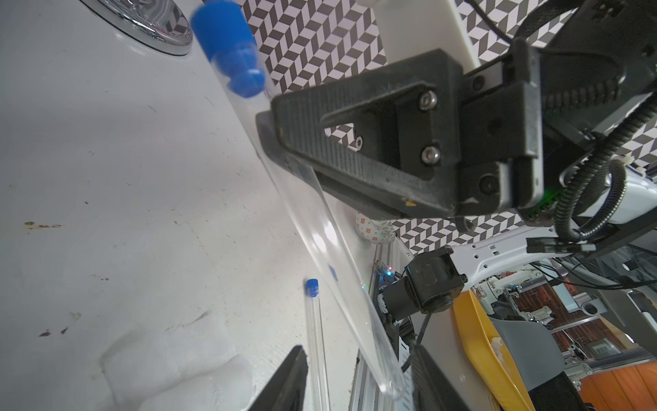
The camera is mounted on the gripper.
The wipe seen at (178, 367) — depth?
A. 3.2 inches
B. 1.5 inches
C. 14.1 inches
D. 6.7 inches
D. 6.7 inches
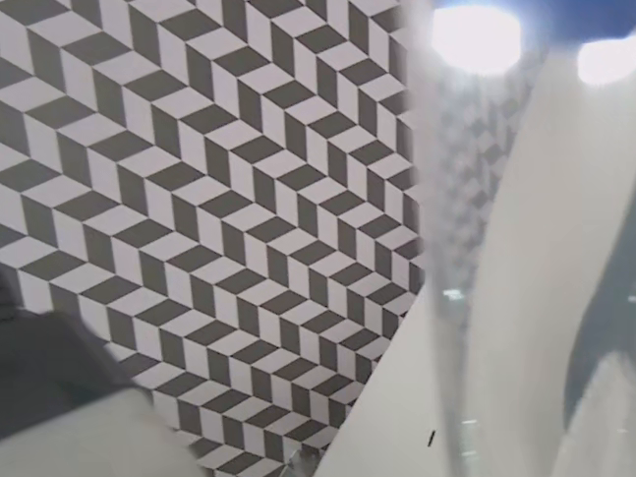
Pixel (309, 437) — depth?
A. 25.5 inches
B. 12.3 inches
A. 25.5 inches
